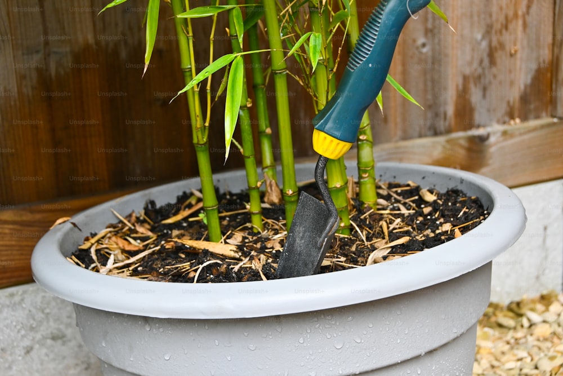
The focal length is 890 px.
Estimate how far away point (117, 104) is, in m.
1.187
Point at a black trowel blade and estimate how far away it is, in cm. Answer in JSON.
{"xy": [307, 238], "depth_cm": 87.1}
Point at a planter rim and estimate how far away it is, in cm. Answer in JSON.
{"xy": [288, 287], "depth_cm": 73.9}
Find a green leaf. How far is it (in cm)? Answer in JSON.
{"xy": [232, 101], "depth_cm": 81.8}
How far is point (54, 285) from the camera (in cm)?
80.2
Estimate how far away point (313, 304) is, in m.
0.732
